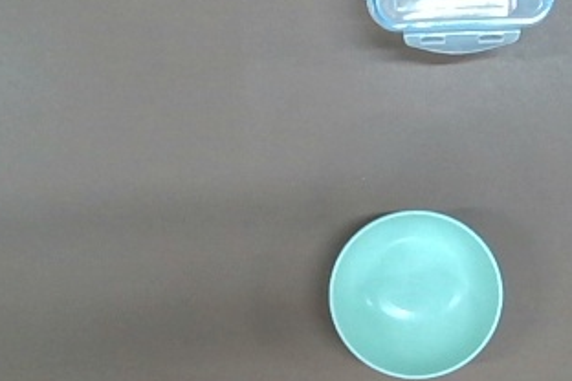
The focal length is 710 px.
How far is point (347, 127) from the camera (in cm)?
58.2
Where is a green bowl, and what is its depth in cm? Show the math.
Position in the image: (415, 297)
Opposite edges: (329, 295), (503, 295)
Apparent span = 503 − 329 = 174 px
Physical span ≈ 13.9 cm
Distance = focal length × physical span / apparent span = 710 × 13.9 / 174 = 56.7 cm
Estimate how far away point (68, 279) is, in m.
0.61
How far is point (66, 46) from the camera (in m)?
0.57
